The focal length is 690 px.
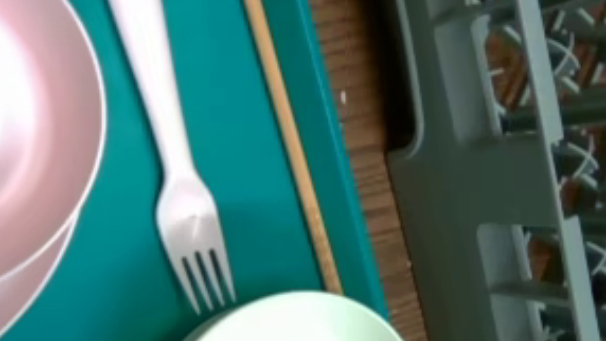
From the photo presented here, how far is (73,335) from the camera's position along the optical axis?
0.271 metres

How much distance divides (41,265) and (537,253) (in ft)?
0.663

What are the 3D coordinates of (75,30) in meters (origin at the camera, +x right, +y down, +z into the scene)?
(-0.073, -0.044, 0.231)

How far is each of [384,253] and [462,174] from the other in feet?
0.213

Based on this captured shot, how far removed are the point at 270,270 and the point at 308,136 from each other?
0.201 feet

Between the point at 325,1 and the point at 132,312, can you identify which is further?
the point at 325,1

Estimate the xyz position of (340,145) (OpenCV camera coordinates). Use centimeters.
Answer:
(1.7, -1.1, 30.4)

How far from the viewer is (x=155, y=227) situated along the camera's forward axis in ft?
0.933

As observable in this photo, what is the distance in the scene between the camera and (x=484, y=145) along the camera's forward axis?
0.274 metres

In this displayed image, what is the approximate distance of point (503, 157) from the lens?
0.869 feet

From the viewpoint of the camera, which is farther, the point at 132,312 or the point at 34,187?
the point at 132,312

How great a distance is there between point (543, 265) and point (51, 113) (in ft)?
0.689

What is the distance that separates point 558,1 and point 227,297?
0.189 meters

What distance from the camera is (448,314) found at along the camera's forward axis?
0.321 m

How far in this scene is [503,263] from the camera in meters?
0.287

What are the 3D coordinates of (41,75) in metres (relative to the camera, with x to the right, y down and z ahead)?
(-0.092, -0.033, 0.254)

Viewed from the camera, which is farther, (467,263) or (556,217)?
(467,263)

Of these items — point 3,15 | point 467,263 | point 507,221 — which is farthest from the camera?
point 467,263

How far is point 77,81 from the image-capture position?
24.0 centimetres

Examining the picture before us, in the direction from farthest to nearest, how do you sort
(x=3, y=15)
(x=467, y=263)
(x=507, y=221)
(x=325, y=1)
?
(x=325, y=1)
(x=467, y=263)
(x=507, y=221)
(x=3, y=15)

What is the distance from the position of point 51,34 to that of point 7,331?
4.39 inches

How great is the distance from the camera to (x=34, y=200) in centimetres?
24.9

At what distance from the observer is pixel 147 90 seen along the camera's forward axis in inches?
10.93
